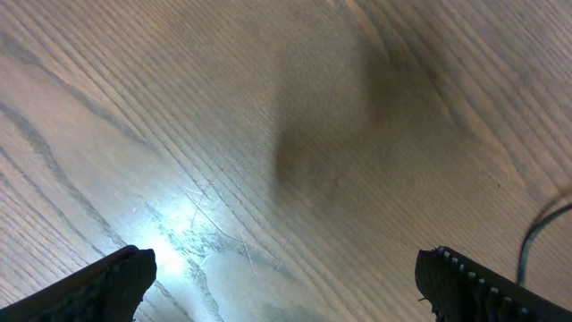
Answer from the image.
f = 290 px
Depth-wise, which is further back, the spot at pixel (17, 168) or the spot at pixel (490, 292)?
spot at pixel (17, 168)
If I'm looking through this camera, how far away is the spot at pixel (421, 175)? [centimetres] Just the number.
23.8
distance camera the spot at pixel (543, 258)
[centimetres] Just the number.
24.4
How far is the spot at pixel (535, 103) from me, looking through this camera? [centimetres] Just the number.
24.5
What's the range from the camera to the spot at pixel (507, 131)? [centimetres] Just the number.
24.3
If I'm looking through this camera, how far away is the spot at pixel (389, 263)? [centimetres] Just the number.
23.6
